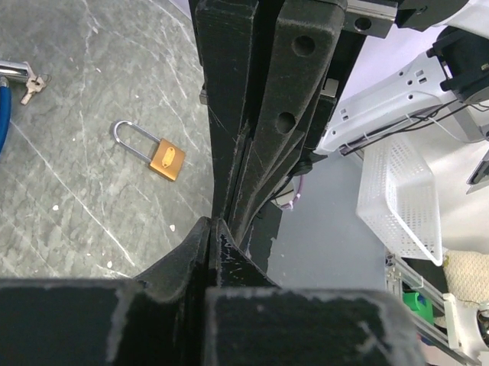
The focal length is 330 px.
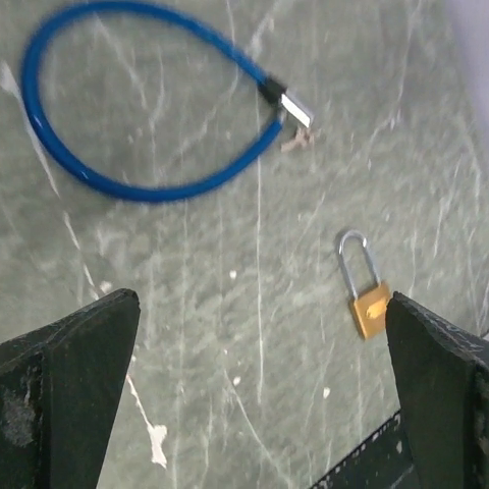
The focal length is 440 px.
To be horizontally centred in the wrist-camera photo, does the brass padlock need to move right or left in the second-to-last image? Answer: Right.
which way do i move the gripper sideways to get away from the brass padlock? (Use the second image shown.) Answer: Left.
